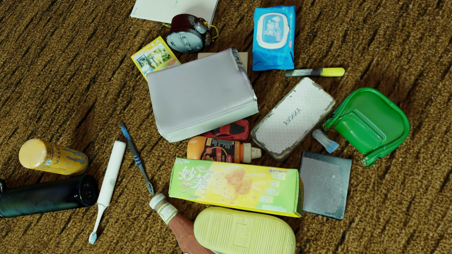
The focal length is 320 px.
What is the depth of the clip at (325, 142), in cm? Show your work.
Opposite edges: (315, 129), (335, 150)
Physical size parallel to the image plane ≈ 5.7 cm
Size in pixels = √((335 - 315)² + (150 - 129)²) = 29 px
Depth = focal length × physical size / size in pixels = 320 × 5.7 / 29 = 62.9 cm
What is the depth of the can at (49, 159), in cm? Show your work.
Opposite edges: (19, 151), (88, 164)
Physical size parallel to the image plane ≈ 14.5 cm
Size in pixels = √((88 - 19)² + (164 - 151)²) = 70 px
Depth = focal length × physical size / size in pixels = 320 × 14.5 / 70 = 66.3 cm
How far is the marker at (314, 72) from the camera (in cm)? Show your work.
Opposite edges: (285, 72), (344, 72)
Physical size parallel to the image plane ≈ 12.7 cm
Size in pixels = 344 - 285 = 59 px
Depth = focal length × physical size / size in pixels = 320 × 12.7 / 59 = 68.9 cm
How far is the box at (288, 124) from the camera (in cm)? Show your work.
Opposite edges: (322, 88), (263, 149)
Physical size parallel to the image plane ≈ 17.1 cm
Size in pixels = √((322 - 263)² + (149 - 88)²) = 85 px
Depth = focal length × physical size / size in pixels = 320 × 17.1 / 85 = 64.4 cm
